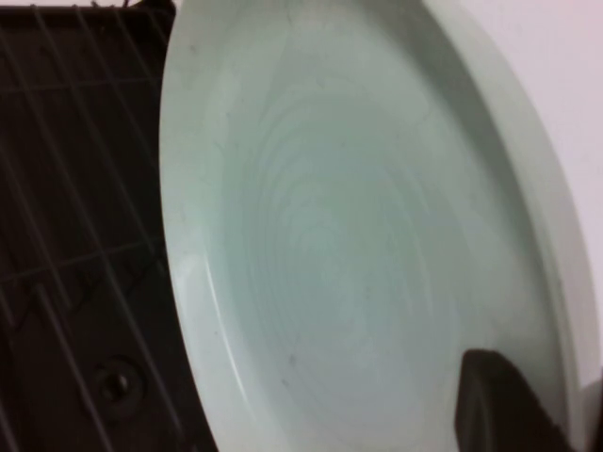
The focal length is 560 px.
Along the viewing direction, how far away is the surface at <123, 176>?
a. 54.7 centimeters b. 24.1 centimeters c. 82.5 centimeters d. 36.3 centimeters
d

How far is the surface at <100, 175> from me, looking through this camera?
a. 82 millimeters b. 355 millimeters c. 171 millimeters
b

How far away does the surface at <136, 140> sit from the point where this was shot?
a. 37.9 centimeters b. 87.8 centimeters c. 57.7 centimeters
a

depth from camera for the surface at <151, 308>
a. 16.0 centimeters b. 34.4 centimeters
b

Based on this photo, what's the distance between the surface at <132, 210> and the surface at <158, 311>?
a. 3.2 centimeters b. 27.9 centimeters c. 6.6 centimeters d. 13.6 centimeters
c

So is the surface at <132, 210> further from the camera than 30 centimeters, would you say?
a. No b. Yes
b

